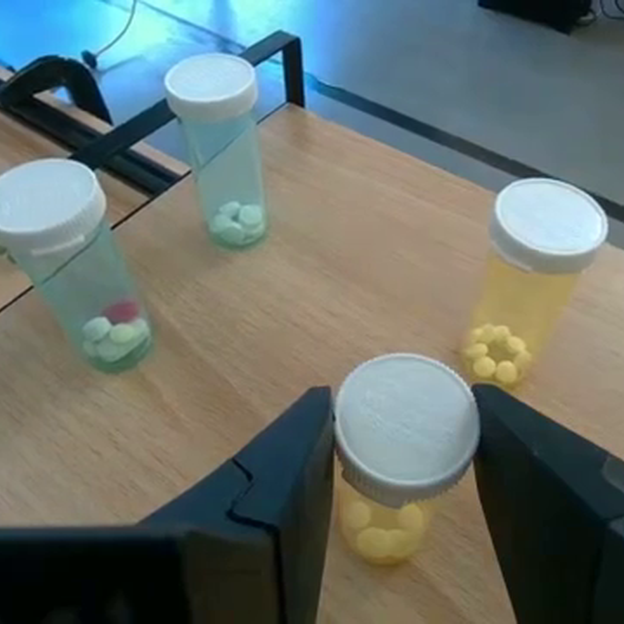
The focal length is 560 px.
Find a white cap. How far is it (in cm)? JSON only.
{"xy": [404, 406], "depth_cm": 9.8}
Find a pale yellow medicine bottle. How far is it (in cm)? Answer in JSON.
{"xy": [546, 233], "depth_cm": 12.7}
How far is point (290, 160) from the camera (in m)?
0.237
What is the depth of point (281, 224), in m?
0.214
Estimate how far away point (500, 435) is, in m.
0.088
